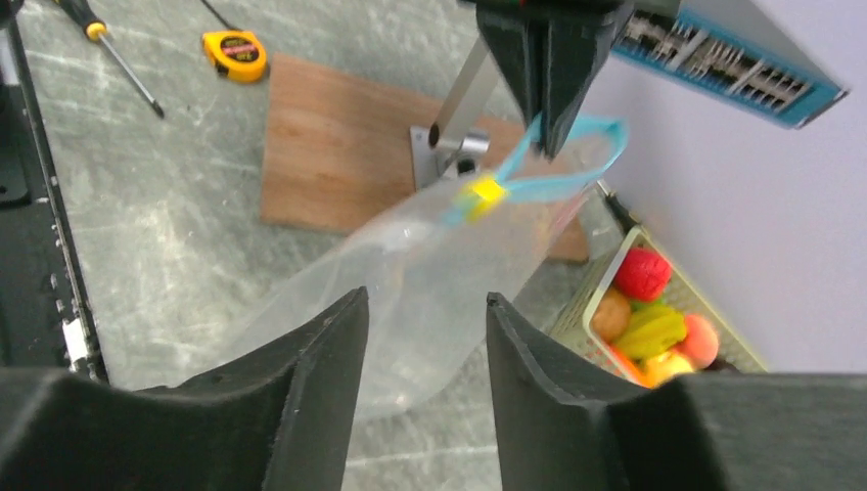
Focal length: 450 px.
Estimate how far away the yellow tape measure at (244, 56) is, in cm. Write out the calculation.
Physical span ≈ 6.0 cm
Opposite edges: (207, 56), (266, 56)
Apparent span = 266 − 207 = 59 px
Depth = focal length × physical span / apparent span = 450 × 6.0 / 59 = 45.8 cm
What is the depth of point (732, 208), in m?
0.618
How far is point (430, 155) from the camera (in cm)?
55.9
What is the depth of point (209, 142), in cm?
44.2
